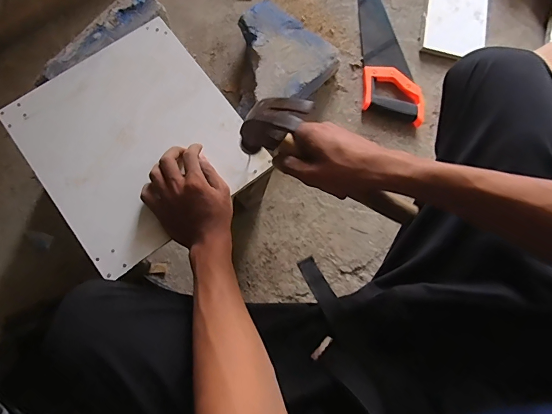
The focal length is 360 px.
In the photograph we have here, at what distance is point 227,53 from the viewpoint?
2.480 feet

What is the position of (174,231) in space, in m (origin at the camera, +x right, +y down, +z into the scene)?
(-0.131, 0.030, 0.447)

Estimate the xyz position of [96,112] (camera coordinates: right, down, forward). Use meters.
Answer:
(-0.255, -0.134, 0.470)

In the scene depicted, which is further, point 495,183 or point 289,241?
point 289,241

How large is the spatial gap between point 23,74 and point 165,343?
65.2cm

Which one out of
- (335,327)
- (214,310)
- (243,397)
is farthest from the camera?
(335,327)

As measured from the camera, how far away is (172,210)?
1.423 ft

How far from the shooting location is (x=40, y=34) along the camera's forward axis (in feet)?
2.227

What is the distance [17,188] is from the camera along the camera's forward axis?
633 mm

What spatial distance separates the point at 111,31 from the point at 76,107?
5.50 inches

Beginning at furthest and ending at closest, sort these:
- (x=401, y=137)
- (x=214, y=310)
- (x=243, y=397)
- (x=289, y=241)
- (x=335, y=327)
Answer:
(x=401, y=137)
(x=289, y=241)
(x=335, y=327)
(x=214, y=310)
(x=243, y=397)

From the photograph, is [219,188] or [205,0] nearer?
[219,188]

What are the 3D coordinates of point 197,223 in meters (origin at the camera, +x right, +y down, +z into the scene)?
(-0.098, 0.019, 0.429)

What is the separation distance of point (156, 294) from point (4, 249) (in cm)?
39.0

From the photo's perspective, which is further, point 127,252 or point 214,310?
point 127,252

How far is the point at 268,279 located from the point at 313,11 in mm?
599

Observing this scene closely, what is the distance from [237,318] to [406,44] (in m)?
0.741

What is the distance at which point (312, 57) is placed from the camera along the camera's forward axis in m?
0.696

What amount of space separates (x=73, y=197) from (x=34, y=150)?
8.7 cm

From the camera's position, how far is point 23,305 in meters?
0.596

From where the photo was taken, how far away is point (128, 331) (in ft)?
1.216

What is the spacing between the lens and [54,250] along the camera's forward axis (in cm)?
61.7

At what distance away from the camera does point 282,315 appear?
45.3 cm
